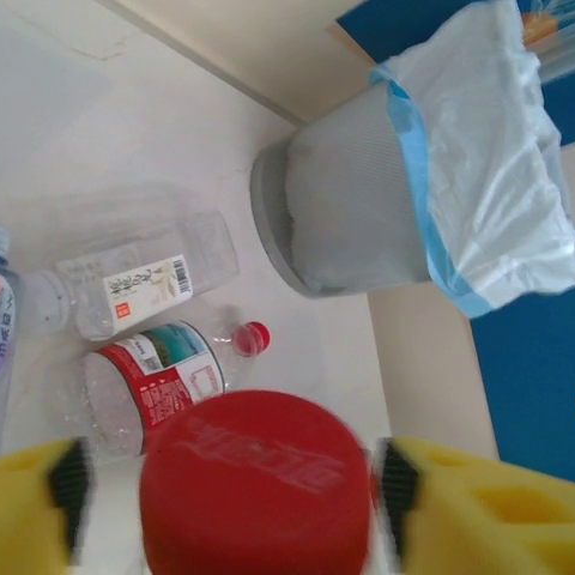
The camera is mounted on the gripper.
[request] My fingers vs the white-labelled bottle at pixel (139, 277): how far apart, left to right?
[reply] My estimate is 6.3 cm to the left.
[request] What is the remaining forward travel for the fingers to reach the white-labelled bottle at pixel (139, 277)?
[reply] Around 23.6 cm to go.
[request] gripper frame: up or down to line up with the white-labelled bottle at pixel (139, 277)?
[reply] It's down in the gripper's frame.
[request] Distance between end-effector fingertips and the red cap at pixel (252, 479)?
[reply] It measures 0.8 cm.
